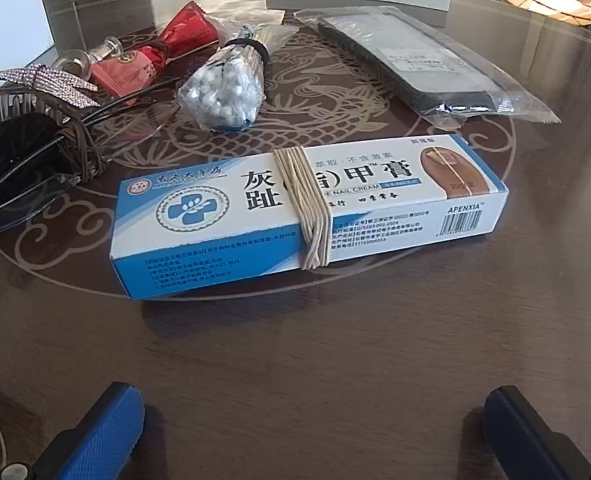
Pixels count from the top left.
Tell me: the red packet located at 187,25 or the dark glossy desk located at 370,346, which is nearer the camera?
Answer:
It looks like the dark glossy desk is nearer.
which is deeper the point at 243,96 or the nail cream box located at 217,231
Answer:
It would be the point at 243,96.
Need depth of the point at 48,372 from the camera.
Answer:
Looks like 0.119 meters.
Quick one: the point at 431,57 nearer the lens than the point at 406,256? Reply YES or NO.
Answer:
NO.
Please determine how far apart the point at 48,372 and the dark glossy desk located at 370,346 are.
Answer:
Best guess: 0.113 meters.
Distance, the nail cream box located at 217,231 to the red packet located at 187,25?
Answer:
It's about 0.218 meters.
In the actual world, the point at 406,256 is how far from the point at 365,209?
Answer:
They're about 0.032 meters apart.
